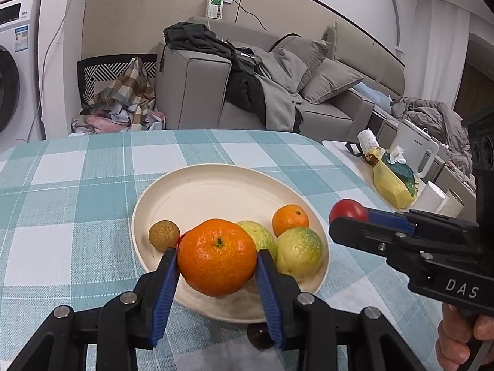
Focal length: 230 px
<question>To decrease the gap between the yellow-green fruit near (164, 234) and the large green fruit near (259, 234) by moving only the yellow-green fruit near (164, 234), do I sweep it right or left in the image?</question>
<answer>Right</answer>
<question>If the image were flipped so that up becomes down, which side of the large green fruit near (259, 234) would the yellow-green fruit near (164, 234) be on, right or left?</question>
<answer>Left</answer>
